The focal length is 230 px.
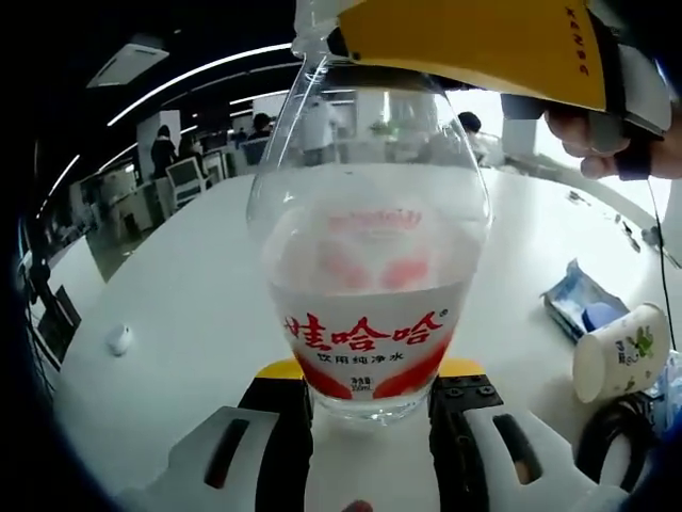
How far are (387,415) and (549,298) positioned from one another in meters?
0.194

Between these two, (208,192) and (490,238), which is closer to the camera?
(490,238)

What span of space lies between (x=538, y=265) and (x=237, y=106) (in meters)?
4.253

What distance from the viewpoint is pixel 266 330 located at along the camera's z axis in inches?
6.57

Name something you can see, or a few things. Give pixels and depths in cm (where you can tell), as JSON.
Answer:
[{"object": "white tabletop", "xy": [181, 320], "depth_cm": 16.4}, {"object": "white paper cup", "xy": [621, 352]}]

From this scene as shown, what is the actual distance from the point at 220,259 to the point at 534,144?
2.947 m

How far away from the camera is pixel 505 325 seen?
0.536ft

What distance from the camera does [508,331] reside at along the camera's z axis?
158 millimetres

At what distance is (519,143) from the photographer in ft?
6.475

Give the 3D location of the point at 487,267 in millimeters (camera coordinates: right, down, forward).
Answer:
(147, 5, 238)

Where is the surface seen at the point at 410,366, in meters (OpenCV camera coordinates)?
(0.014, 0.031, 0.062)

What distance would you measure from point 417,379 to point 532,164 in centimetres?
249.3

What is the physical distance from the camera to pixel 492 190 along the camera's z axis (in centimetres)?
56.2

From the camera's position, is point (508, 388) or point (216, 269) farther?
point (216, 269)

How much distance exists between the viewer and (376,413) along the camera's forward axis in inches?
3.17

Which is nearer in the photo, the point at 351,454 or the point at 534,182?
the point at 351,454

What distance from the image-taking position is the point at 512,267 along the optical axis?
236 millimetres

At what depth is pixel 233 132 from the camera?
8.367 ft
